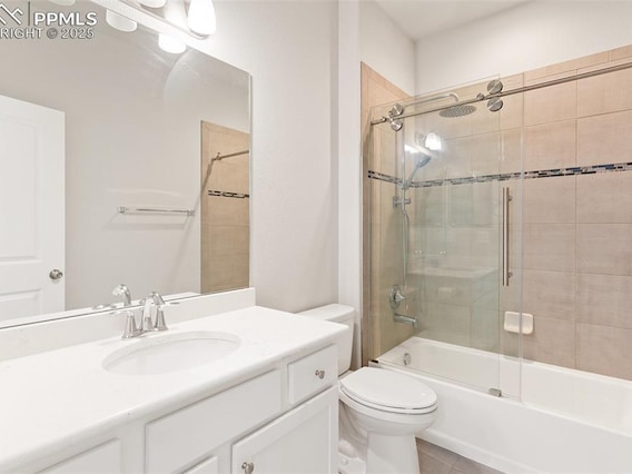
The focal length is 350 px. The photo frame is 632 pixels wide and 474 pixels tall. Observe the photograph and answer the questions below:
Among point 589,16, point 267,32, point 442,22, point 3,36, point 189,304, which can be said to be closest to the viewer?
point 3,36

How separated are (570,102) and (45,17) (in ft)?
8.52

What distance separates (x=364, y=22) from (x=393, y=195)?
44.2 inches

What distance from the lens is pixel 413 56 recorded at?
279 cm

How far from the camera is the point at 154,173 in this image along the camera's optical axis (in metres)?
1.28

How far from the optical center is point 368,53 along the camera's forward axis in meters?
2.28

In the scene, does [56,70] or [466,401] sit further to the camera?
[466,401]

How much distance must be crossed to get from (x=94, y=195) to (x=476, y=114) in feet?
6.17

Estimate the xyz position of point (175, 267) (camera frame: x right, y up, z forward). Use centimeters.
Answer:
(-54, -12, 134)

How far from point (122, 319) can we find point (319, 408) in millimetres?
716

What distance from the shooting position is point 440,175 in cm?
210

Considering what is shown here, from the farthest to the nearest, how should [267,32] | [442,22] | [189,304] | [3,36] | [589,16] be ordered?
[442,22], [589,16], [267,32], [189,304], [3,36]

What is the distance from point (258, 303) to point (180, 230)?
53 cm

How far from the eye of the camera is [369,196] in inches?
88.1

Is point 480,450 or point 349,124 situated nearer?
point 480,450

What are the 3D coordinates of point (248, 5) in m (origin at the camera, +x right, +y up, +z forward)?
(-0.31, 1.07, 1.60)

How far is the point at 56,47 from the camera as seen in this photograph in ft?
3.37

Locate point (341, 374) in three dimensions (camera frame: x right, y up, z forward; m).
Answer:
(0.14, -0.78, 1.96)

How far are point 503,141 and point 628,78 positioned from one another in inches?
31.3

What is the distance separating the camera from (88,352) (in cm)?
98

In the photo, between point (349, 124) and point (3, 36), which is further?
point (349, 124)

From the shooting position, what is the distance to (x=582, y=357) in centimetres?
208

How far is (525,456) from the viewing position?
1.63 meters
